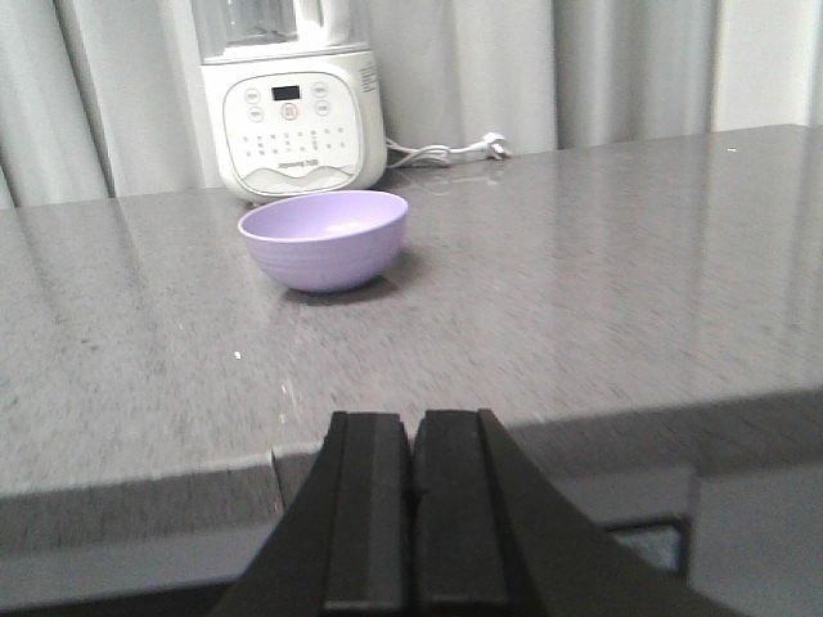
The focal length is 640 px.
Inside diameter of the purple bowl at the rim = 13 cm
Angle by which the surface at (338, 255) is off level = 75 deg
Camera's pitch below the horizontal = 25 deg
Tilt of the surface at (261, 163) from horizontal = 88 deg
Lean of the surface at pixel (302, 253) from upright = 13 deg
